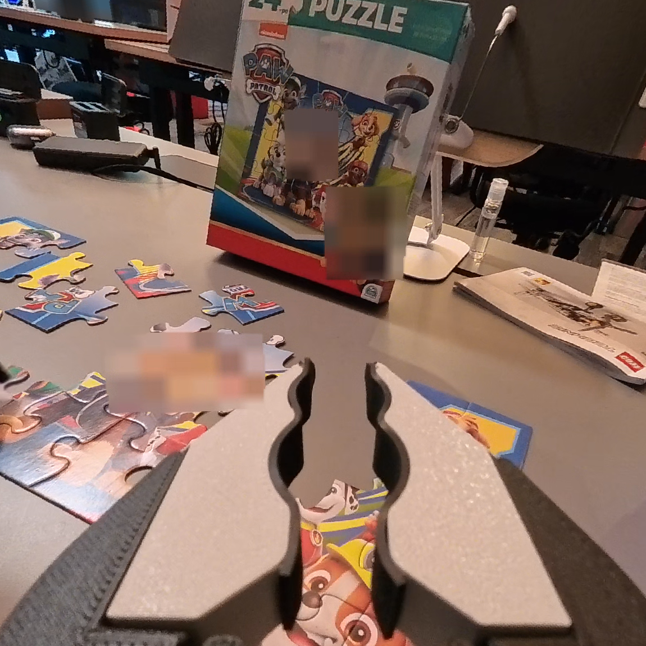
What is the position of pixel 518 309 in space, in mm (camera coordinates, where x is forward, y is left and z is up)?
(441, -192, 6)

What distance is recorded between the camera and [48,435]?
234mm

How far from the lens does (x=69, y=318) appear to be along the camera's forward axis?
0.34m

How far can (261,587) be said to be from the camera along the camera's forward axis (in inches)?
2.44

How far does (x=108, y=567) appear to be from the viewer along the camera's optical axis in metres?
0.07

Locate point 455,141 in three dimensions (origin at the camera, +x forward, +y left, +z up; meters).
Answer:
(0.412, -0.113, 0.143)

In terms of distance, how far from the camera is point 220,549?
6.8 cm

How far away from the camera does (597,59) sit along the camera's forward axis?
1.224 ft

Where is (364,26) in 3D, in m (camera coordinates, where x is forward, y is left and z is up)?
(0.384, -0.033, 0.210)

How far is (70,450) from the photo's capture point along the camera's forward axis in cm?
22.7

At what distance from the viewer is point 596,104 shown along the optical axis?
1.217 feet

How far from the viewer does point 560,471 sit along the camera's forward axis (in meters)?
0.25
